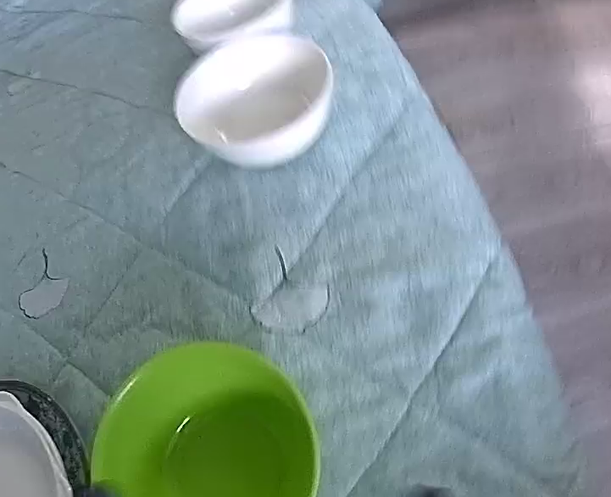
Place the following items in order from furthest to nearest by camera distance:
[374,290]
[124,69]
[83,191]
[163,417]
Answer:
[124,69] > [83,191] > [374,290] > [163,417]

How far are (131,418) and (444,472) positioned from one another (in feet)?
0.54

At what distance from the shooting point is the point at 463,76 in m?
0.95

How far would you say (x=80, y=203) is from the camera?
38.6 cm

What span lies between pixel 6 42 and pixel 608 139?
0.97 m

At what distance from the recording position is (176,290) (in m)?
0.33

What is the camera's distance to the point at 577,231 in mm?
761

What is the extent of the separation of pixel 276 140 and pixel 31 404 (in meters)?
0.23

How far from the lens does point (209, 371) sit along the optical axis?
0.26 metres

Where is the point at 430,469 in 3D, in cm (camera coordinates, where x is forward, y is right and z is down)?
(24.4, 6.6, 11.0)

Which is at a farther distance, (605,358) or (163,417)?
(605,358)

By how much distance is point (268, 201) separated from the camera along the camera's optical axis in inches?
13.50

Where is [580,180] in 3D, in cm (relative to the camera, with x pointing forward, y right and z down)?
(80.2, 47.0, -13.5)

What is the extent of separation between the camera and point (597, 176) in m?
0.80

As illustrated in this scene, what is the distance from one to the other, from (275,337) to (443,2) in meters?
1.00

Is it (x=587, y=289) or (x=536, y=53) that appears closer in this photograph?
(x=587, y=289)

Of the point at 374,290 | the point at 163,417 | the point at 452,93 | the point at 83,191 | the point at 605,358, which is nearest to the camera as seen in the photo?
the point at 163,417

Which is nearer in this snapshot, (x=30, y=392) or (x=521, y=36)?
(x=30, y=392)

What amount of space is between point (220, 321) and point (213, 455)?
3.28 inches

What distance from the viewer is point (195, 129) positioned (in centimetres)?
33.4

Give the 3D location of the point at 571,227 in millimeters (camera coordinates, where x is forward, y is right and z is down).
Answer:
(766, 428, -50)

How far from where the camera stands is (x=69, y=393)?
0.31 meters

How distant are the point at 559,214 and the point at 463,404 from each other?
63.5 centimetres
